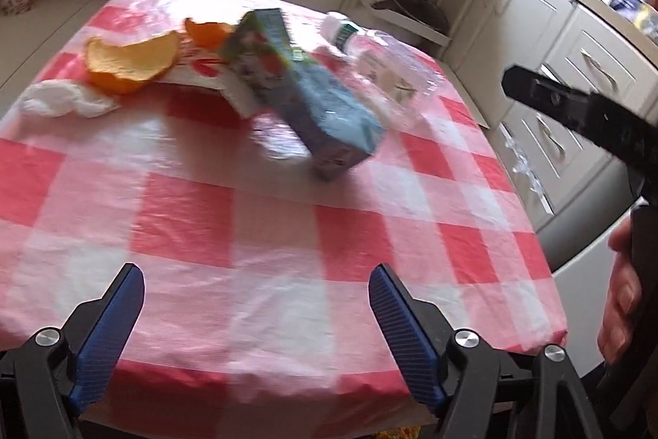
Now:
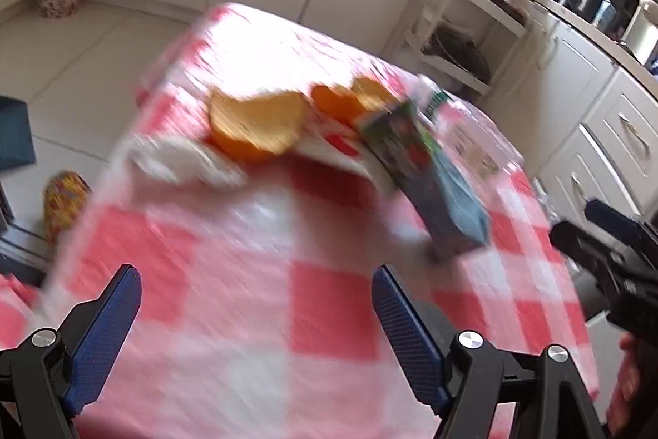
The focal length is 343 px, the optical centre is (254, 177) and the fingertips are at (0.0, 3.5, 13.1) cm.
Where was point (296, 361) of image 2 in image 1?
[134, 259]
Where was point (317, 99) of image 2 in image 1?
[191, 35]
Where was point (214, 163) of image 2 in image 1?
[85, 96]
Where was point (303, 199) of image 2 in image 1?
[174, 123]
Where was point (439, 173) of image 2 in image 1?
[300, 80]
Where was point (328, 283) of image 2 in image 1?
[186, 194]
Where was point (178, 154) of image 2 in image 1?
[55, 93]
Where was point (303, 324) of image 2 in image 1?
[149, 227]
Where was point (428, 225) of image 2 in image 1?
[301, 137]
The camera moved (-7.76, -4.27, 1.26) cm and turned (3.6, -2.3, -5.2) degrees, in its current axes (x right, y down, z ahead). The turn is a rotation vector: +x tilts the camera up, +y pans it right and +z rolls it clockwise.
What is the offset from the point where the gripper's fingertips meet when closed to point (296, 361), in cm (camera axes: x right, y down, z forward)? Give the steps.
Match in image 1: (134, 259)
Lens distortion: too large to triangulate
Depth ~ 14.8 cm
Right of the camera ~ 2.1 cm
Down from the camera ~ 8.9 cm
From the fingertips = (right, down, depth) - fingertips = (2.1, 8.9, 14.8) - (0.0, 3.5, 13.1) = (2.1, 5.4, 1.7) cm
Between the fingers? no
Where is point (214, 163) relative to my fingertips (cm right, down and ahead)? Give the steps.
Match in image 1: (85, 96)
Lens distortion: too large to triangulate
Depth ~ 20.3 cm
Right of the camera = (x - centre x) * depth / focal length = (214 - 254) * 20.3 / 343 = -2.4 cm
Down from the camera = (y - centre y) * depth / focal length = (163 - 177) * 20.3 / 343 = -0.8 cm
From the fingertips = (right, down, depth) - fingertips = (-2.4, -0.8, 20.3) - (0.0, 3.5, 13.1) = (-2.4, -4.3, 7.2) cm
Between the fingers? no
